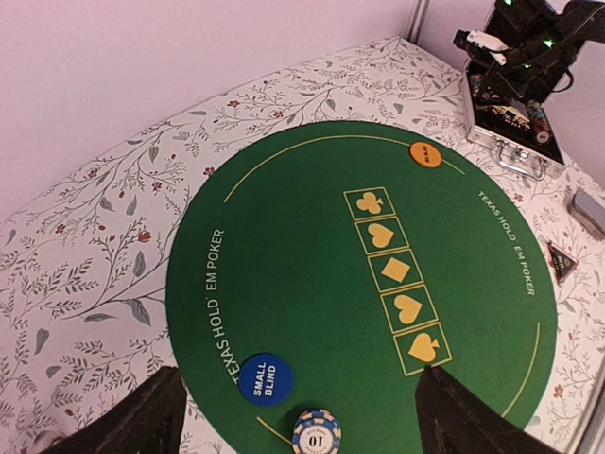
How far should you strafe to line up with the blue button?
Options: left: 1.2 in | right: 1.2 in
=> left: 1.2 in
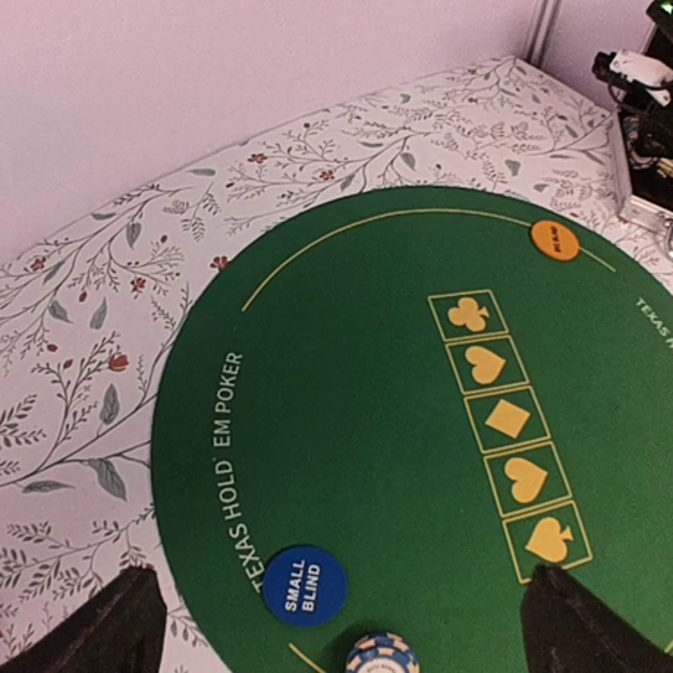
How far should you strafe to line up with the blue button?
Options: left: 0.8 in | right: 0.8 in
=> left: 0.8 in
